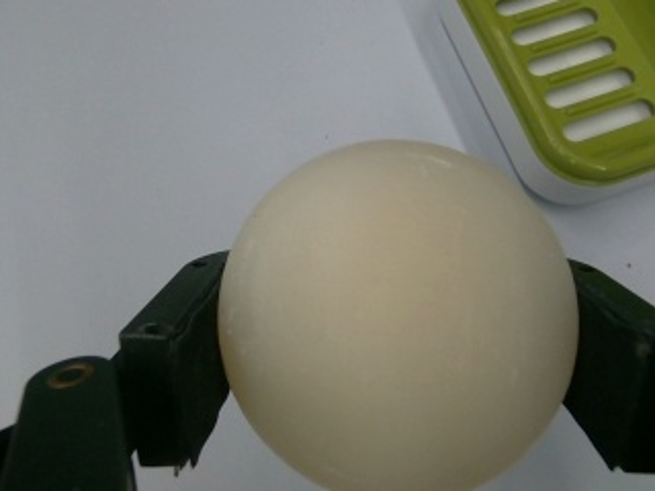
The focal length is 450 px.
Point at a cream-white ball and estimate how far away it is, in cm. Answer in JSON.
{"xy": [398, 305], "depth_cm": 7.1}
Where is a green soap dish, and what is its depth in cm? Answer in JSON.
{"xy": [623, 84], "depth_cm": 19.6}
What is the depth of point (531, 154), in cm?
16.8
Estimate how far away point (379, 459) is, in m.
0.071
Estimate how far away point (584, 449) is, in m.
0.163
